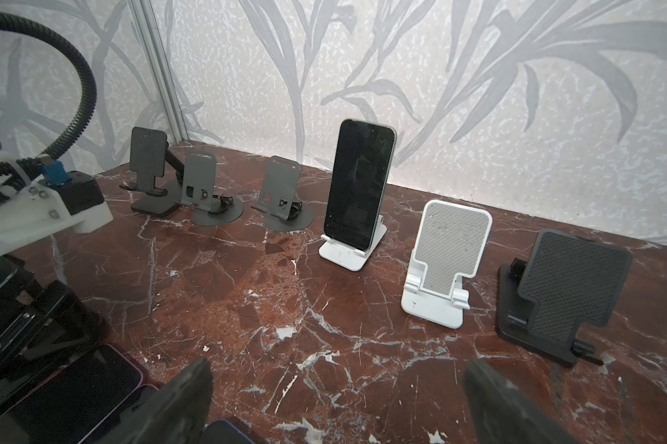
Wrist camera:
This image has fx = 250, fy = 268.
To set a sponge in the same half of the image as the dark phone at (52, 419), should the robot put it in the left or right half?
(A) left (B) right
A

Is the dark phone's pixel x-coordinate less than half the image width?
(A) no (B) yes
B

If only the left half of the picture were blacked out, would the white phone stand at (455, 227) be mostly blacked out too?
(A) no (B) yes
A

In normalised coordinates running from -1 at the left edge to +1 at the right edge, is the white phone stand at (455, 227)'s horizontal coordinate positive or negative?
(A) positive (B) negative
A

